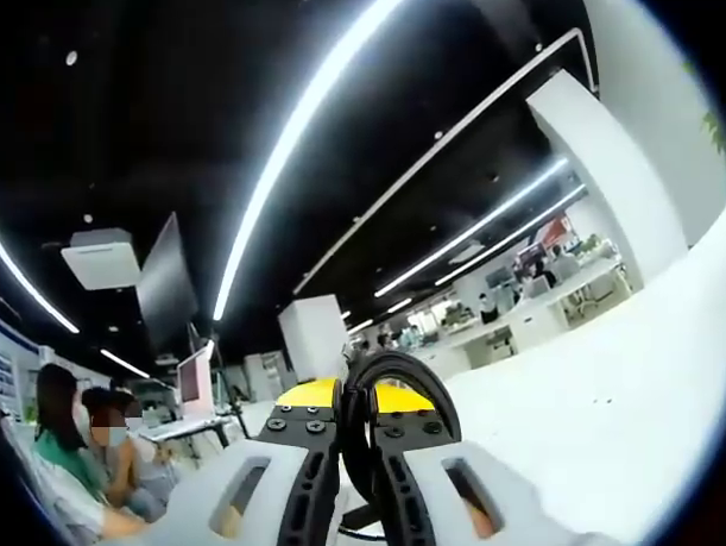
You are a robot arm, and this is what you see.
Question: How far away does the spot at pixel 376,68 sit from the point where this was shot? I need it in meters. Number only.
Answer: 1.56

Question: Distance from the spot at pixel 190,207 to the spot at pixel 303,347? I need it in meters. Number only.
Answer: 3.35

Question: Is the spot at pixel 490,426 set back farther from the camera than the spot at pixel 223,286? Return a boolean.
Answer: False

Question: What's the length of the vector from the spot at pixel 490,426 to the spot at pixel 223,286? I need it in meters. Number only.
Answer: 3.96

